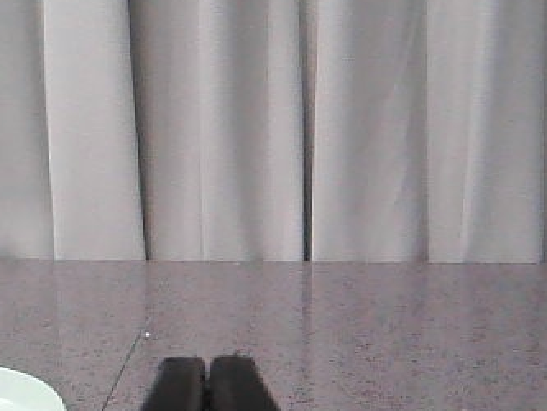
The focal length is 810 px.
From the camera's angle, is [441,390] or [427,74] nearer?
[441,390]

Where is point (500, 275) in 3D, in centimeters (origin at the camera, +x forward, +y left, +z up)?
(75.4, -20.3, -6.3)

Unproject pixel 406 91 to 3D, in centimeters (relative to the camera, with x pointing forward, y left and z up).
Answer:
(78.8, -12.6, 10.9)

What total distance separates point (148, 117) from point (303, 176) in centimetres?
15.9

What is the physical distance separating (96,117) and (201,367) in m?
0.670

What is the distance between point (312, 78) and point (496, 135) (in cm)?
17.7

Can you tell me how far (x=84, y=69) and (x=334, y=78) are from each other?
23.2 centimetres

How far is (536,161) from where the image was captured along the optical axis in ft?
2.570

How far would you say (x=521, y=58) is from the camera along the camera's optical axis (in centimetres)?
76.1

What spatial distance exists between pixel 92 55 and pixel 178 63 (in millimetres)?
79

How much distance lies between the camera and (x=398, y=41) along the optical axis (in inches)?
30.44

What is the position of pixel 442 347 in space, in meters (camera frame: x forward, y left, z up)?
(0.578, -0.117, -0.099)

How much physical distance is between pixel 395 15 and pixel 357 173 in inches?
5.89

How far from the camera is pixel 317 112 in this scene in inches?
30.27

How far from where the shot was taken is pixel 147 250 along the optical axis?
2.607ft

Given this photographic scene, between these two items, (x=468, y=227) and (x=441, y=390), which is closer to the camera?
(x=441, y=390)

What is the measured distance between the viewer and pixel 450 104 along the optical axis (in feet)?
2.591

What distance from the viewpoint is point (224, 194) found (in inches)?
30.67

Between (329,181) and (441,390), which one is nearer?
(441,390)

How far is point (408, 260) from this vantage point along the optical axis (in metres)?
0.805

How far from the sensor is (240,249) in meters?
0.794
